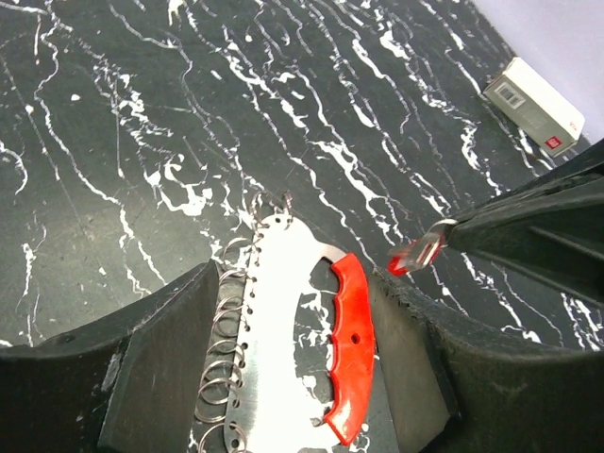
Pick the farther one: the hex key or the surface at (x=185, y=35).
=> not visible
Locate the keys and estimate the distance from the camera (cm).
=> not in this picture
